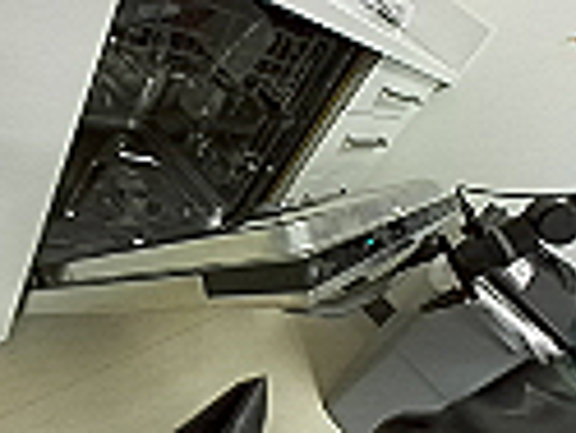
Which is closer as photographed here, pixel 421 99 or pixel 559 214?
pixel 559 214

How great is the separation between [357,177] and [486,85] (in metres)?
0.506

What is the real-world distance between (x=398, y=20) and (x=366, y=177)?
1.751ft

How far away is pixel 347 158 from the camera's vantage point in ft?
4.122

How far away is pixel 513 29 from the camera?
1.199 metres

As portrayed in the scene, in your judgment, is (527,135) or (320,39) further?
(527,135)

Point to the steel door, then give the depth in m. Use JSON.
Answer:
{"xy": [320, 237], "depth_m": 0.423}

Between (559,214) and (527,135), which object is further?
(527,135)

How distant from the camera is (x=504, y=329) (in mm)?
842

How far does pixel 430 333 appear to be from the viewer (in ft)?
3.239

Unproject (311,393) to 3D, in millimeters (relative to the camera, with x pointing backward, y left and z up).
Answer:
(-1258, -71, -536)

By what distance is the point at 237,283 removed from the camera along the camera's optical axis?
1.488 feet

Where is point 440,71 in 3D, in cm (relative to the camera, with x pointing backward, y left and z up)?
(-116.6, -43.7, 41.8)

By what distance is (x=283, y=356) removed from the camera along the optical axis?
4.293ft

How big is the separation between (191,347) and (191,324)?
7.5 cm

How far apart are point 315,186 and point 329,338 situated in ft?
1.872

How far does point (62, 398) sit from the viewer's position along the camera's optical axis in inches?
36.05

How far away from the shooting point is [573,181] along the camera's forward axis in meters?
1.182
